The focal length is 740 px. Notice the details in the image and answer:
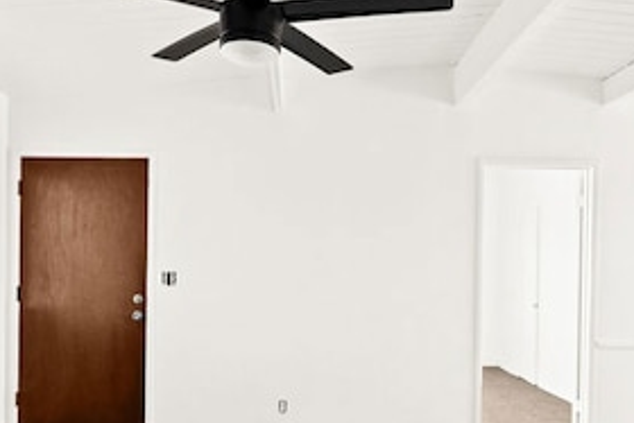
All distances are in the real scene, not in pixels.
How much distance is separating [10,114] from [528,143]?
141 inches

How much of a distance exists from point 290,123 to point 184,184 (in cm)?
84

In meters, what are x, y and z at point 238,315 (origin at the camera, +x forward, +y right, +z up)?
(5.08, -0.54, -0.73)

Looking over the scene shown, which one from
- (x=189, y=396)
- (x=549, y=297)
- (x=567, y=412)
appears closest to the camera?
(x=189, y=396)

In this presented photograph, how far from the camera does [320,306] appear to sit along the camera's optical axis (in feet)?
16.7

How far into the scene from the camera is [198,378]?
199 inches

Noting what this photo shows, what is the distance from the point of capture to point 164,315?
5.08 metres

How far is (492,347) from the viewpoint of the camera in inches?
373

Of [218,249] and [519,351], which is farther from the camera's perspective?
[519,351]

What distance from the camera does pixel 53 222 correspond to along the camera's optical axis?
17.0 ft

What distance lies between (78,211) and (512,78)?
3.14 m

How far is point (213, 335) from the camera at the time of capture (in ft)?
16.6

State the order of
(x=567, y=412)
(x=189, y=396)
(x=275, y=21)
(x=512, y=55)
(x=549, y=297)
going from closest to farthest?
(x=275, y=21), (x=512, y=55), (x=189, y=396), (x=567, y=412), (x=549, y=297)

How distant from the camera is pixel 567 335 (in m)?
7.16

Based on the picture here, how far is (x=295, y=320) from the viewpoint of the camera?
16.7 feet

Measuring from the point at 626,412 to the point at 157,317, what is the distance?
330cm

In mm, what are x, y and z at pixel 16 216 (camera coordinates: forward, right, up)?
(5149, -2090, -42)

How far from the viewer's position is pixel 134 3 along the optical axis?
12.3 ft

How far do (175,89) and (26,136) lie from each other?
1085 mm

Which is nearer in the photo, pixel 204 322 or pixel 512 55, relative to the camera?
pixel 512 55

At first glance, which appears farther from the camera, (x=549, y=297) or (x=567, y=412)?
(x=549, y=297)

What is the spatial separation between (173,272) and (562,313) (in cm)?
414

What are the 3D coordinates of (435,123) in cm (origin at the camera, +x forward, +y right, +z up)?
(522, 81, 59)
